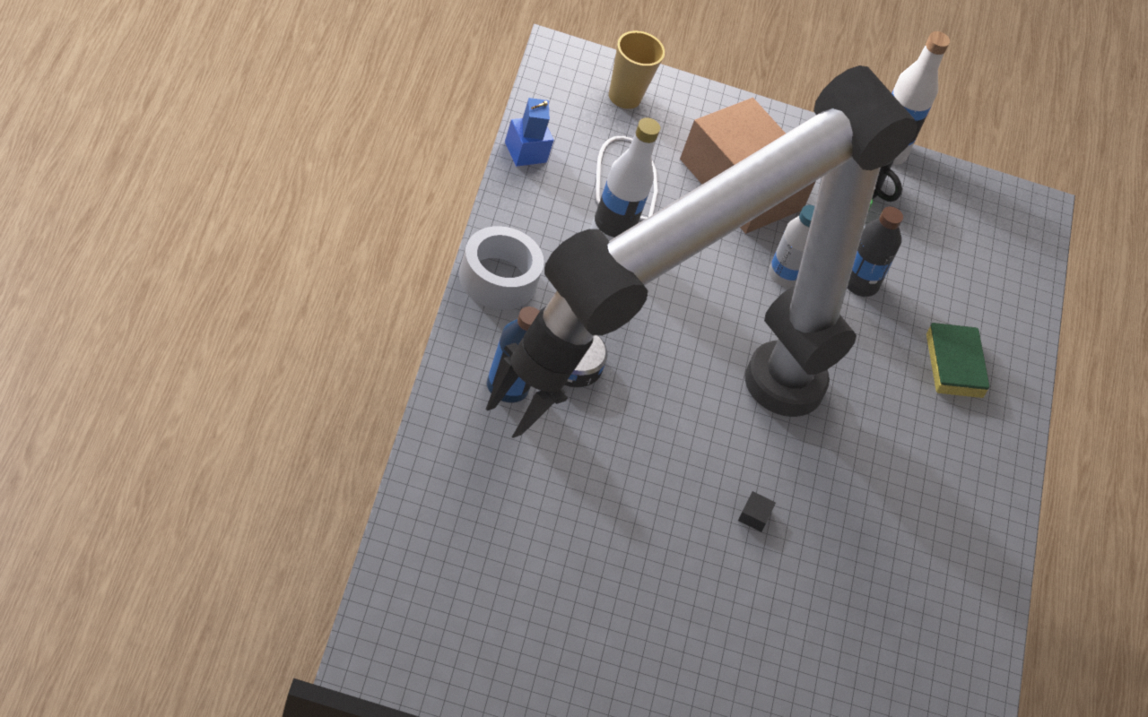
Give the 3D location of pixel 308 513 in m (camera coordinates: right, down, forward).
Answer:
(-0.410, 0.238, 3.973)

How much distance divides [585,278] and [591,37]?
6.345 ft

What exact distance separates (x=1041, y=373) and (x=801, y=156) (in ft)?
2.560

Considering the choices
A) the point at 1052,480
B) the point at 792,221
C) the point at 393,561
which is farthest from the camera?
the point at 1052,480

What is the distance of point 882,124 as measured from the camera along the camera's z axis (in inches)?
117.09

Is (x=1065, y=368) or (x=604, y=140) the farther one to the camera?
(x=1065, y=368)

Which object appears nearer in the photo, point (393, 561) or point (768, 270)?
point (393, 561)

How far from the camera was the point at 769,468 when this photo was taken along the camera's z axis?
133.37 inches

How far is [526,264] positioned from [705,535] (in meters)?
0.464

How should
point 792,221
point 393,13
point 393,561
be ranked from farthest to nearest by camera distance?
point 393,13
point 792,221
point 393,561

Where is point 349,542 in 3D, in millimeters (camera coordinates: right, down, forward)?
(-344, 283, 3956)

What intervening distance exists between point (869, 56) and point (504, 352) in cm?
185.5

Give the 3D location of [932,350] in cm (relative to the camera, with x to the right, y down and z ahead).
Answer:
(49.6, -1.1, 356.9)

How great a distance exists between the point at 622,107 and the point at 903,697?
101.6 centimetres

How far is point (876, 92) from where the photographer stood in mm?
2999

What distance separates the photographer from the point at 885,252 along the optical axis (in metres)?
3.551

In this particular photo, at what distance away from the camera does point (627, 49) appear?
3730mm

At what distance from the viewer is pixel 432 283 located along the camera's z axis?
4325 mm

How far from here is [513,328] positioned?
328.1 centimetres

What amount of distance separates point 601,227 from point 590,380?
0.818 feet

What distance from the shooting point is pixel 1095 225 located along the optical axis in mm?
4779

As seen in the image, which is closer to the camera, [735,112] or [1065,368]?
[735,112]

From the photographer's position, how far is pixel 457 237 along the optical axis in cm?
440.2
